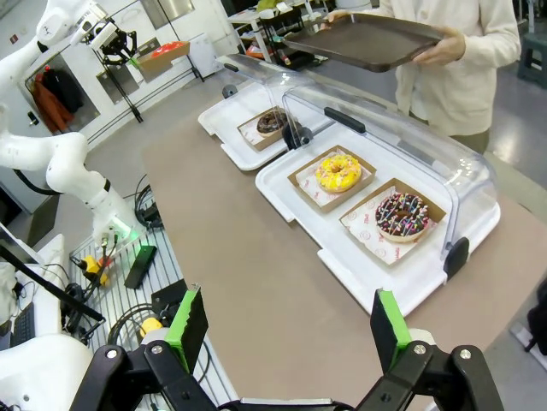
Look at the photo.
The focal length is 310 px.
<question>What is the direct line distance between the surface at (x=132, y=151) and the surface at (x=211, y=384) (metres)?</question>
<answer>about 3.077 metres</answer>
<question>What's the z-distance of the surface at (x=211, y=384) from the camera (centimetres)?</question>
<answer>about 59.1 centimetres</answer>
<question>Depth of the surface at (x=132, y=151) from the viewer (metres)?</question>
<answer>about 3.119 metres</answer>
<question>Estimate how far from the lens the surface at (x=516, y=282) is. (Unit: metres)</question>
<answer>about 0.374 metres</answer>
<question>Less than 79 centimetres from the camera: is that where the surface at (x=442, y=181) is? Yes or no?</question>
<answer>yes</answer>
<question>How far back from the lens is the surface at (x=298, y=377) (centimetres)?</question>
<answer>about 41.9 centimetres</answer>
